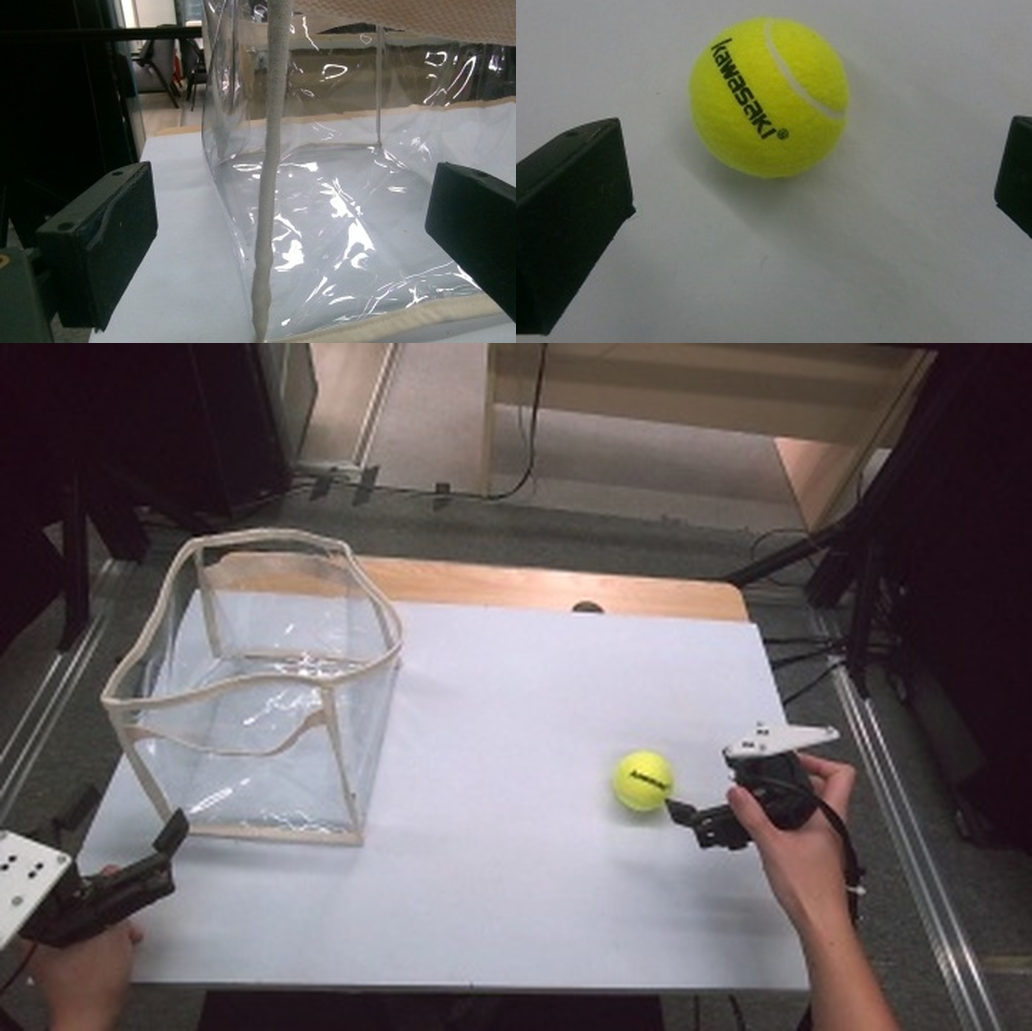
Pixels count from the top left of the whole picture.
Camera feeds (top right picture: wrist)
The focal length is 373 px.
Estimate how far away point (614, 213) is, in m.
0.083
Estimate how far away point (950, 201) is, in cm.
17.4
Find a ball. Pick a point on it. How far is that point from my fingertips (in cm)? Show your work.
Where the fingertips would meet: pixel (815, 165), depth ≈ 11.2 cm
Ball: pixel (768, 95), depth ≈ 12.6 cm
Ahead = object depth - fingertip depth = 12.6 - 11.2 = 1.4 cm
Right of the fingertips ≈ -1.5 cm
Down from the fingertips ≈ -2.3 cm
Straight-line distance = sqrt(ahead^2 + right^2 + down^2) = sqrt(1.4^2 + (-1.5)^2 + (-2.3)^2) = 3.1 cm
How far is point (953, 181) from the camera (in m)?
0.178
